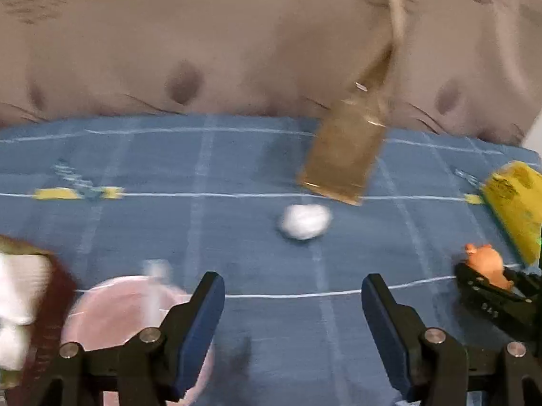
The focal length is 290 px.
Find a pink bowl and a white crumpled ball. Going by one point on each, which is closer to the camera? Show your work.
Pink bowl: at (126, 313), depth ≈ 17.4 cm
White crumpled ball: at (305, 222), depth ≈ 28.4 cm
Comparison: 17.4 < 28.4
Closer to the camera: pink bowl
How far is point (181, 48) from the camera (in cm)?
34.8
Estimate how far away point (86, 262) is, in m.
0.243
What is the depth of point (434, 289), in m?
0.283
